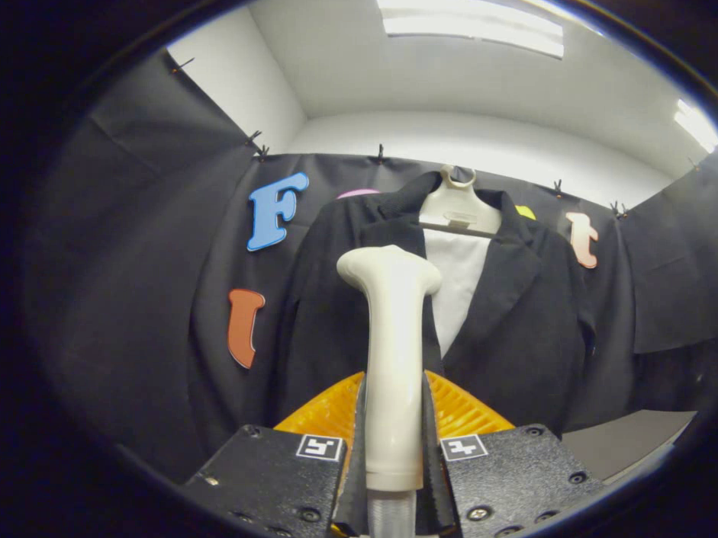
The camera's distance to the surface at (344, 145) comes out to 153.9 cm.
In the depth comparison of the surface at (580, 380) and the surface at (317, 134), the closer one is the surface at (580, 380).
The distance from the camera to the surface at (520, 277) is 23.5 cm.
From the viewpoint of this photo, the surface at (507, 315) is 22.5 cm away.
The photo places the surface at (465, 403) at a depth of 8.9 cm.
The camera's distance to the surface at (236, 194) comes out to 87.0 cm.
